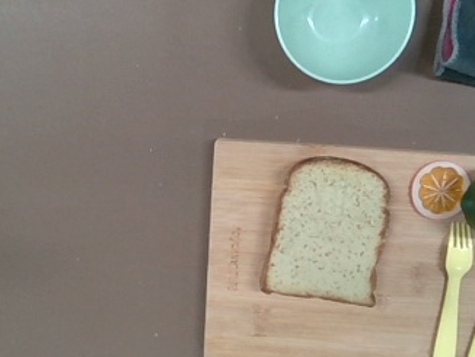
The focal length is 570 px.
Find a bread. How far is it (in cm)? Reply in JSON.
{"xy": [331, 225], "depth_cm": 54.8}
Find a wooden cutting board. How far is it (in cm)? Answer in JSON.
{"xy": [254, 327], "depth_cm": 59.5}
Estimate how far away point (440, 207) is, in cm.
55.2
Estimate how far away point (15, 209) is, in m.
0.595
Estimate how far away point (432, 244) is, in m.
0.565
